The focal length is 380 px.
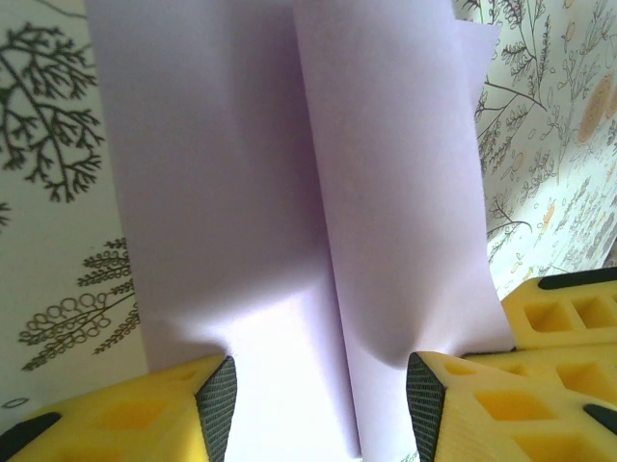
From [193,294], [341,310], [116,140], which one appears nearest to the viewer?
[116,140]

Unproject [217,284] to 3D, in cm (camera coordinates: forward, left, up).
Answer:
(8.2, 2.0, -1.1)

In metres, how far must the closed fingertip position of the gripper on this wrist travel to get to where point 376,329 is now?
0.018

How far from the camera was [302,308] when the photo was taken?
10.5 cm

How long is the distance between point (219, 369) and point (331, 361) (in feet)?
0.174

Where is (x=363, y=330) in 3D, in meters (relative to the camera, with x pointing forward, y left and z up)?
(0.101, -0.014, -0.027)

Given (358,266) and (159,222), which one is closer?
(159,222)

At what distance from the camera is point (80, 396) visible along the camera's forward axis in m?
0.069

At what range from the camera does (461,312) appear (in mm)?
91

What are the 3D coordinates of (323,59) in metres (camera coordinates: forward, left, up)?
(0.065, -0.002, 0.030)

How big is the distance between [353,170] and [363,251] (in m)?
0.020

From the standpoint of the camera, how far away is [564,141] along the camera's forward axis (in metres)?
0.204

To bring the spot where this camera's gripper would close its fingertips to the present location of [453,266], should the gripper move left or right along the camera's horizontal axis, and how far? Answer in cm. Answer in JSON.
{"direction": "right", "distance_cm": 2.9}

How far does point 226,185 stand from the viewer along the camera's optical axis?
0.240 feet

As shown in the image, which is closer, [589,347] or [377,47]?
[377,47]

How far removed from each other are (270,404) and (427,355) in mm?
53

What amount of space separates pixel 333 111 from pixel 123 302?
0.052m

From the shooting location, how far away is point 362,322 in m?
0.099

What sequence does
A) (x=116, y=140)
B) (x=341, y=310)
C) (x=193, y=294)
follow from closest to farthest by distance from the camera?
(x=116, y=140), (x=193, y=294), (x=341, y=310)

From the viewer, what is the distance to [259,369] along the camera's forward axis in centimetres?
10.2

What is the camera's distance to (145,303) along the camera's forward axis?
0.071 metres

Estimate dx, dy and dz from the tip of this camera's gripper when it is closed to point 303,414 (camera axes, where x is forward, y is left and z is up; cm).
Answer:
(3.4, 0.5, -2.8)

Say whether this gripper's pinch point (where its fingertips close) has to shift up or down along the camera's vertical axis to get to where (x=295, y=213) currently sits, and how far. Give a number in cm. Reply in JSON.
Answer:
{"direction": "up", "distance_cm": 3.9}

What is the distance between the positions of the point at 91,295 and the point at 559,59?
7.45 inches

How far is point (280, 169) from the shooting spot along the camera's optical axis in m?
0.081

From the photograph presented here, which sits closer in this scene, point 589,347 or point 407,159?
point 407,159
